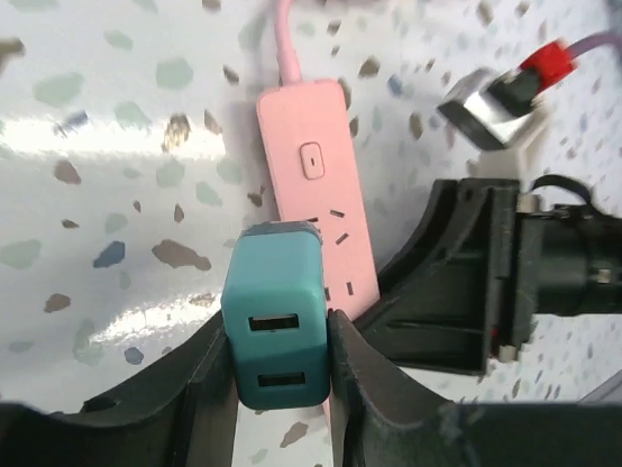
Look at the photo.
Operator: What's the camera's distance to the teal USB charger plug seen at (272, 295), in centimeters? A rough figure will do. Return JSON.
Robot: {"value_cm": 11}
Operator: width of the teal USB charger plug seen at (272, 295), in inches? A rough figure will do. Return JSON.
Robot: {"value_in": 1}
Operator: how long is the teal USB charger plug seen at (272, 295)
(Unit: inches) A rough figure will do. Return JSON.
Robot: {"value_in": 2}
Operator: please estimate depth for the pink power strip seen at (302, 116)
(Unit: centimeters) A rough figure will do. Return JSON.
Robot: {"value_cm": 22}
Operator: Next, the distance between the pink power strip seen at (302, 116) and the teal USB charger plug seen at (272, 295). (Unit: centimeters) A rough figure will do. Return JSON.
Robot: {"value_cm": 14}
